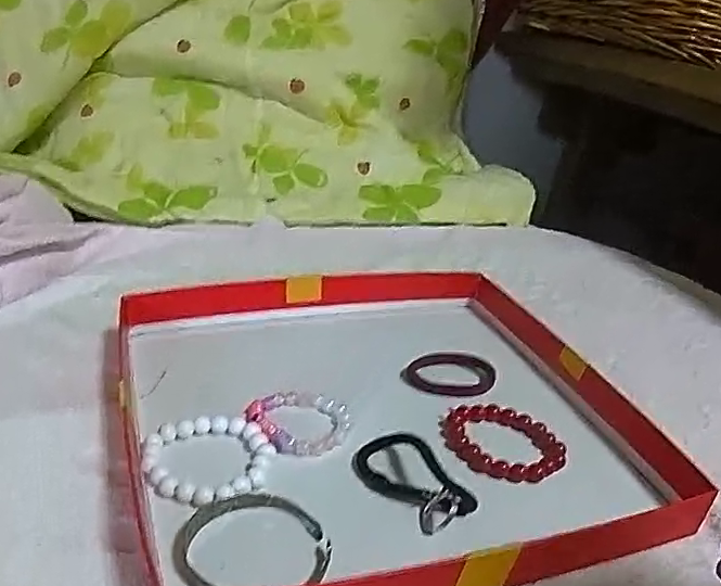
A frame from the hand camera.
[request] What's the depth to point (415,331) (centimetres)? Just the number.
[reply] 46
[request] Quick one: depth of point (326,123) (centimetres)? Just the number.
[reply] 86
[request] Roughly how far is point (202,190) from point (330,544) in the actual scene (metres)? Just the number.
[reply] 0.52
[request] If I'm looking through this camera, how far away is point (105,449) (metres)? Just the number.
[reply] 0.32
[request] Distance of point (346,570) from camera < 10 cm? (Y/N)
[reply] N
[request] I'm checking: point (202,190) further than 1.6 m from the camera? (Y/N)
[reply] N
